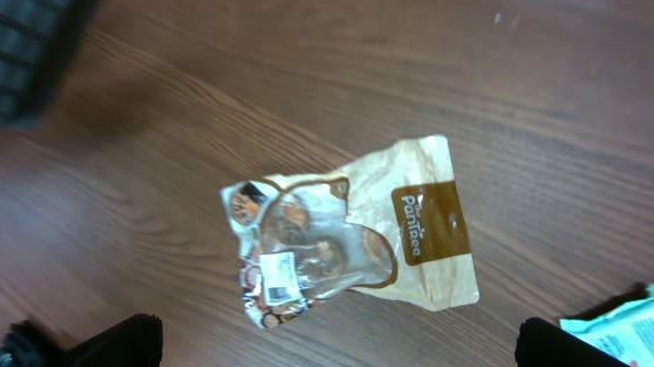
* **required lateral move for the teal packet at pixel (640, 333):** right
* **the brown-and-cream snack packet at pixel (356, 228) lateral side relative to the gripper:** right
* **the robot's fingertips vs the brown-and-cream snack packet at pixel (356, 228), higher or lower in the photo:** lower
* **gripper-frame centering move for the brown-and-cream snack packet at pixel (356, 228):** 1.3 cm to the right, 9.6 cm down
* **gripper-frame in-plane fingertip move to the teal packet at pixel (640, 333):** 22.7 cm to the right, 13.8 cm down
